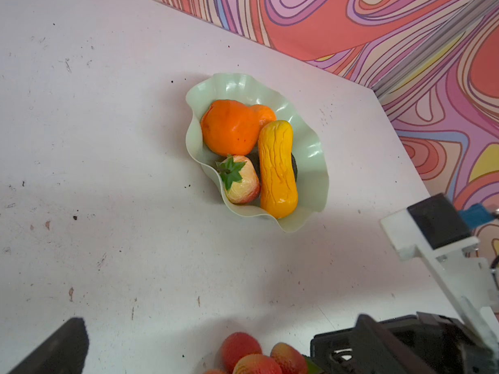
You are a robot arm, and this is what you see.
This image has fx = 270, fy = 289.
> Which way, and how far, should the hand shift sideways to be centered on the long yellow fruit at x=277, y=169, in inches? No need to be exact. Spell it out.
right three inches
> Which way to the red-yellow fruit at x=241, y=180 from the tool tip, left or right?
right
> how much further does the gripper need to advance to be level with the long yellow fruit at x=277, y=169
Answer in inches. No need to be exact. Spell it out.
ten inches
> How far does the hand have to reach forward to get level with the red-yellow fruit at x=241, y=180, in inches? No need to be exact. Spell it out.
nine inches
